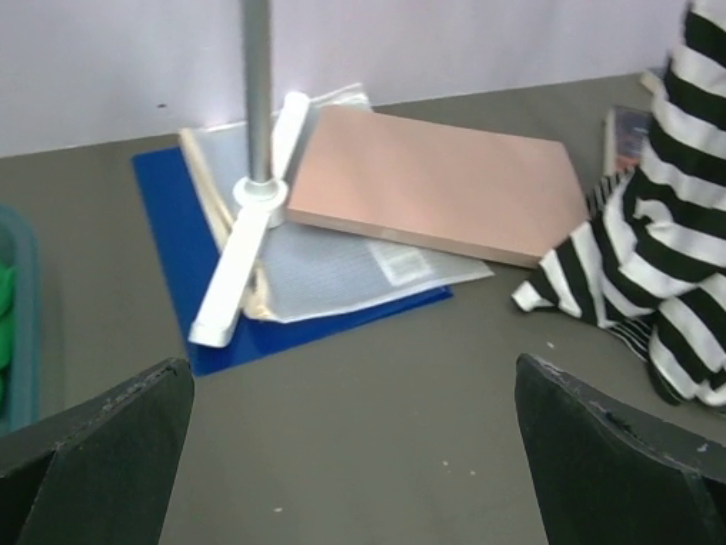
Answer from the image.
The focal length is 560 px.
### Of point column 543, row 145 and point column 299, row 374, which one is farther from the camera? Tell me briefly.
Point column 543, row 145 is further away.

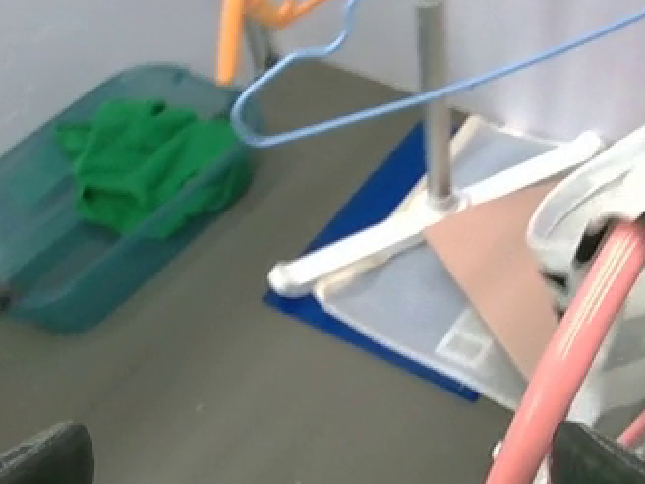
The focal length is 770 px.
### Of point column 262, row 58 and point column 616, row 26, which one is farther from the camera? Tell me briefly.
Point column 262, row 58 is further away.

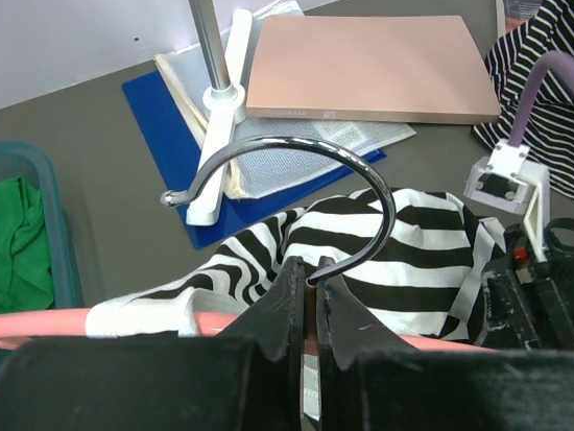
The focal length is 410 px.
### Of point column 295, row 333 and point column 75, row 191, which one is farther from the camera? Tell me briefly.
Point column 75, row 191 is further away.

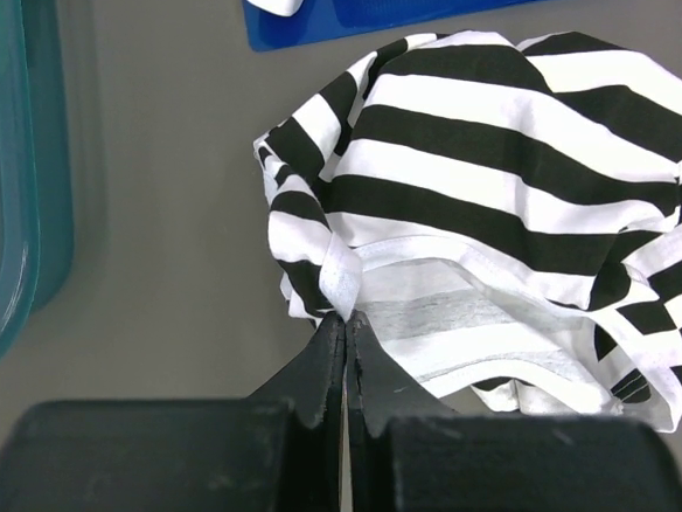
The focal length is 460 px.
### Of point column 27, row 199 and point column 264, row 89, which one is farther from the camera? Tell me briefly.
Point column 264, row 89 is further away.

